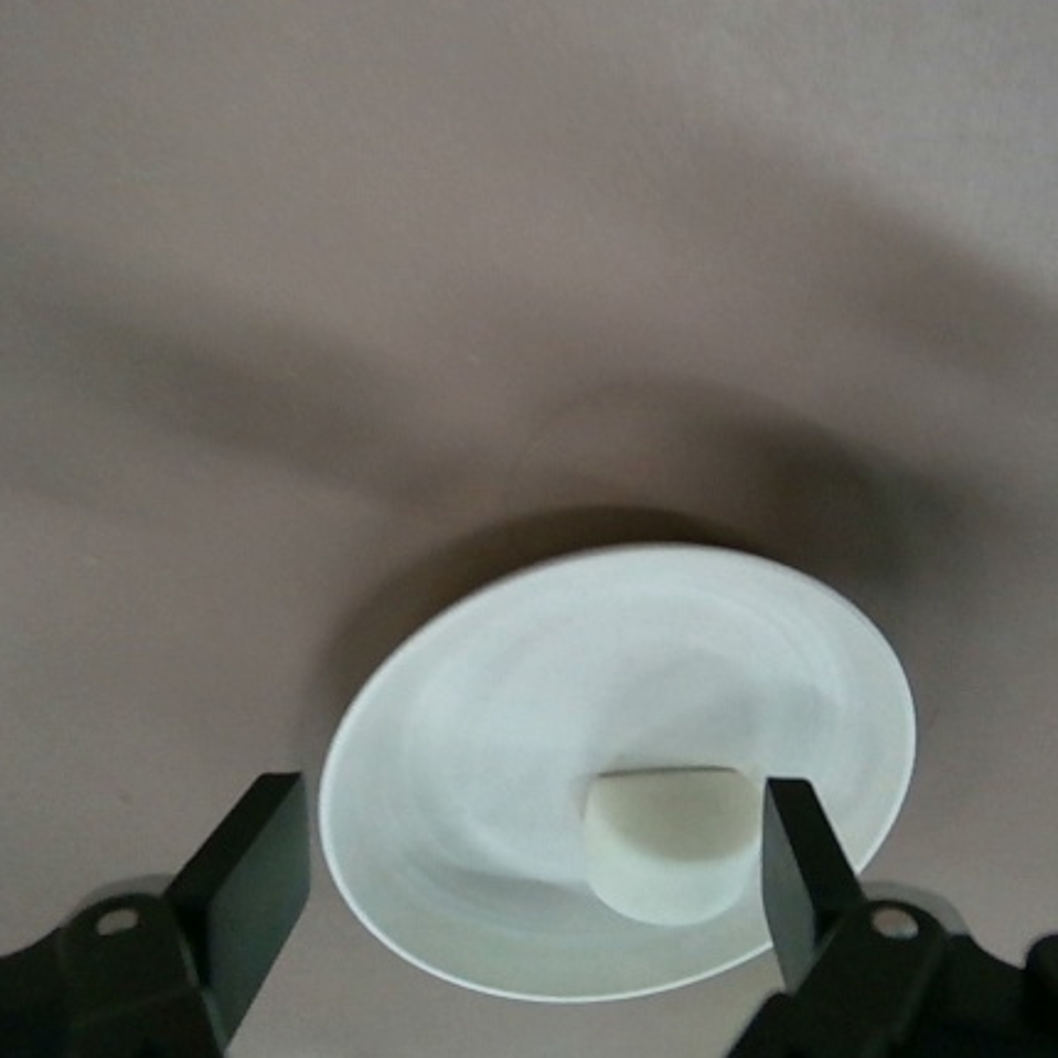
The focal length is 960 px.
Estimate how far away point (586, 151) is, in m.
0.242
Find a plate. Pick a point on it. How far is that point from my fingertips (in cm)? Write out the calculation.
Where the fingertips would meet: at (533, 848), depth ~ 16.4 cm
Plate: at (616, 660), depth ~ 31.5 cm
Ahead = object depth - fingertip depth = 31.5 - 16.4 = 15.1 cm
Right of the fingertips ~ 1.8 cm
Down from the fingertips ~ -0.5 cm
Total distance = sqrt(ahead**2 + right**2 + down**2) = sqrt(15.1**2 + 1.8**2 + (-0.5)**2) = 15.2 cm
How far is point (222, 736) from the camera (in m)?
0.305
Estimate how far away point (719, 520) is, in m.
0.298
